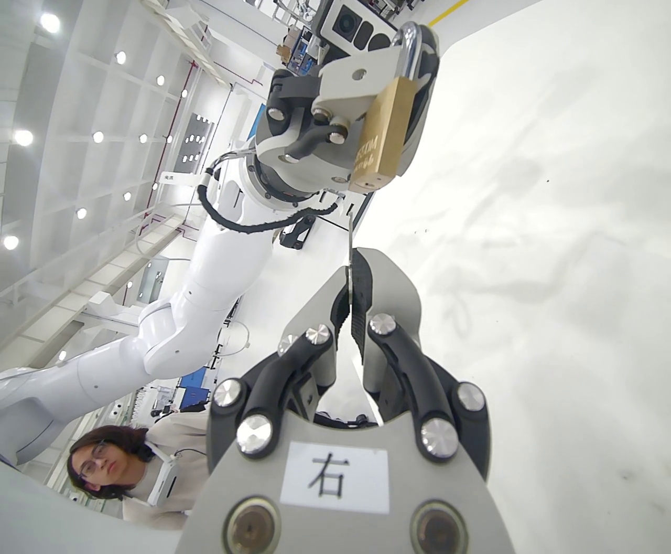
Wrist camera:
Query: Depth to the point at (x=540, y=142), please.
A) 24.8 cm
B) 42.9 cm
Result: A
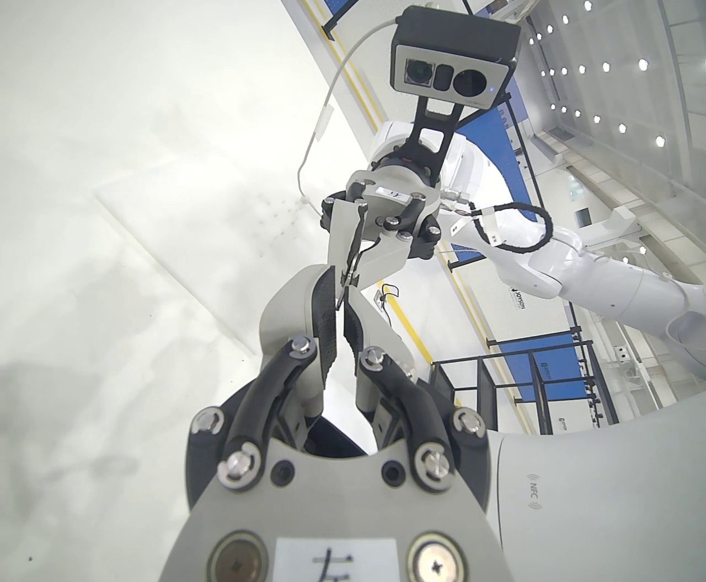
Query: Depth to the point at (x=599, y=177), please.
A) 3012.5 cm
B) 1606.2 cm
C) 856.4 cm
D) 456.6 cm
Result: D
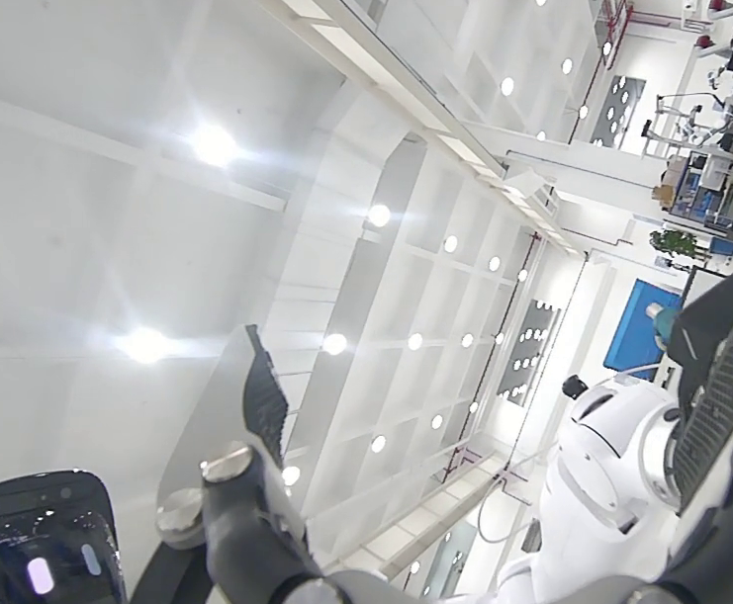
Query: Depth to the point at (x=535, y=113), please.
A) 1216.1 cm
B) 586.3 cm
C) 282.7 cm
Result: B
